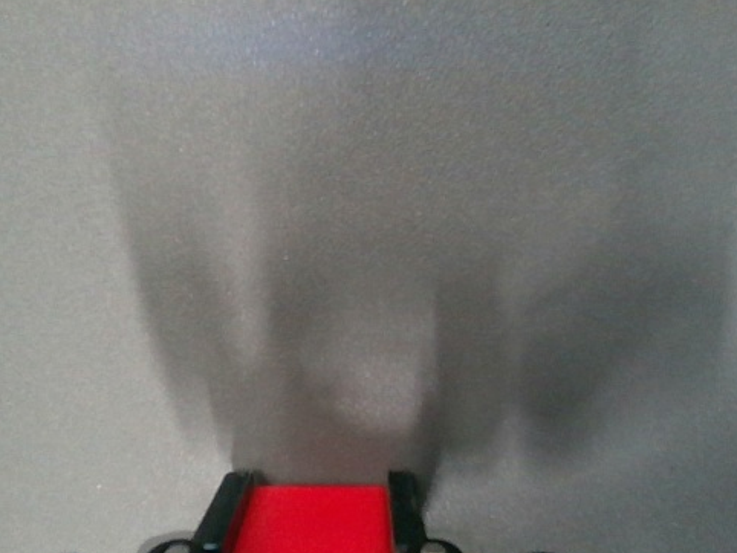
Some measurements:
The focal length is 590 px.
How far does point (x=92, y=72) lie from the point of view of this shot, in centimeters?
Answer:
12.6 cm
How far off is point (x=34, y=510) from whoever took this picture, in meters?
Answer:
0.153 m
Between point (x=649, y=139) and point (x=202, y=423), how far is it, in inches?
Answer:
4.7 in
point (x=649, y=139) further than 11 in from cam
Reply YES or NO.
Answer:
NO
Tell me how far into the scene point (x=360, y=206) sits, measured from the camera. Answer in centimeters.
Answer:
13.1 cm
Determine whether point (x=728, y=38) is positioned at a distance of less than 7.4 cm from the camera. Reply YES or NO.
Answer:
NO
